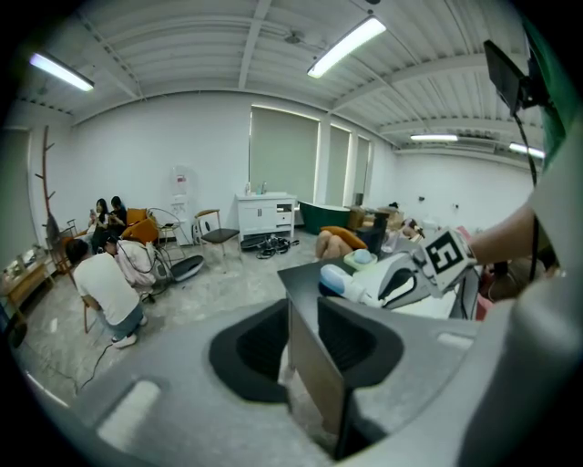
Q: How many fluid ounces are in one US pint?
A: 16 fluid ounces
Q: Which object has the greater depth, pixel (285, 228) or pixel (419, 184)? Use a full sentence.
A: Between pixel (285, 228) and pixel (419, 184), the one lying at greater depth is pixel (419, 184).
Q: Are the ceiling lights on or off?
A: They are on.
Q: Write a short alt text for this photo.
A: A wide-angle gripper view of a white-walled room with people seated on the left and a cluttered table on the right.
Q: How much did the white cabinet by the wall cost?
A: The photo can't show that.
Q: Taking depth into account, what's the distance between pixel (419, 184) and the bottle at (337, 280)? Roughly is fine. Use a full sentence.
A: A string stretched from pixel (419, 184) to the bottle at (337, 280) would measure 5.1 m.
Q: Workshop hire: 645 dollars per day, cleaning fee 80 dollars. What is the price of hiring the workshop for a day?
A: 645 dollars
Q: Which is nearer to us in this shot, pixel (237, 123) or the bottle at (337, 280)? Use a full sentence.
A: When pixel (237, 123) and the bottle at (337, 280) are compared by distance to the camera, the closer is the bottle at (337, 280).
